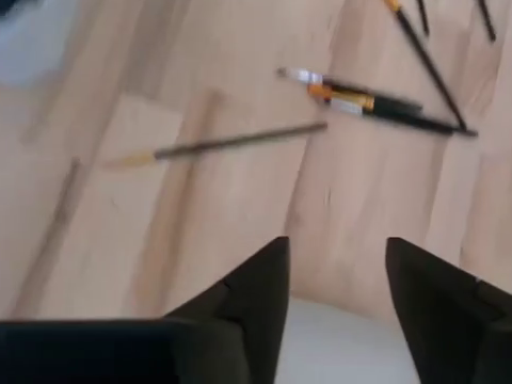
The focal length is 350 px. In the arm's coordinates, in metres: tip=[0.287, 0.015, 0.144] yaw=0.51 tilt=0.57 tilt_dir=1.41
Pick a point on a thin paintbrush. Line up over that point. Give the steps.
Thin paintbrush: at (146, 158)
Where the gripper would land: (245, 237)
Gap right in the picture ≈ -0.068 m
Gap up in the picture ≈ 0.053 m
Picture right, in the arm's axes = (cos(yaw), sin(yaw)) = (cos(0.51), sin(0.51)) = (0.873, 0.488)
Picture up, in the arm's axes = (-sin(yaw), cos(yaw)) = (-0.488, 0.873)
Move = gap right × picture right + gap up × picture up = -0.068 × (0.873, 0.488) + 0.053 × (-0.488, 0.873) = (-0.085, 0.013) m
New position = tip + move = (0.287, 0.015) + (-0.085, 0.013) = (0.202, 0.028) m
Distance to move = √((-0.085)² + 0.013²) = 0.086 m
Lined up to begin with (within 0.02 m)? 0.086 ≥ 0.02, so no
